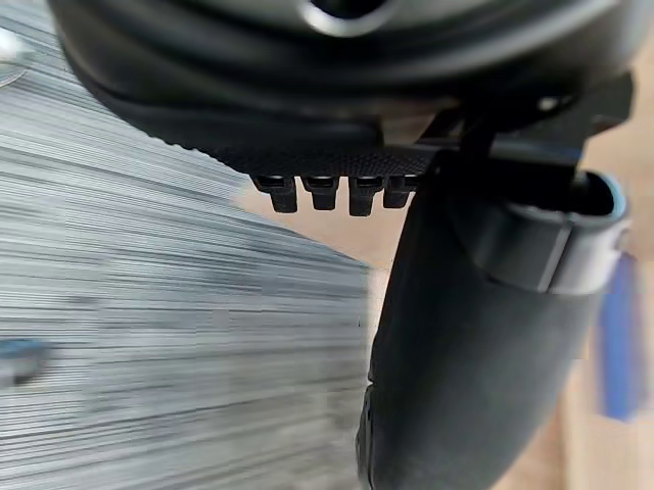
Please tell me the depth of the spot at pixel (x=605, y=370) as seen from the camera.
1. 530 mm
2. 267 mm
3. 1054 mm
1

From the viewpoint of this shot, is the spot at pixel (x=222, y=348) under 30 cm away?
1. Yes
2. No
2

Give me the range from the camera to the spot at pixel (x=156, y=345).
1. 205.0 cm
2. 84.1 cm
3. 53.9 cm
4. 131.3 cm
3

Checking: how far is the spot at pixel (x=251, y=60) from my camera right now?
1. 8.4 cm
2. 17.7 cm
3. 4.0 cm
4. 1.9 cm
3

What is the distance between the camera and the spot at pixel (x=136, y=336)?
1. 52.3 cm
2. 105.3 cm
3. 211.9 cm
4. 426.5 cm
1

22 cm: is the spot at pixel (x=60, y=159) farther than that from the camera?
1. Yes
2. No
1

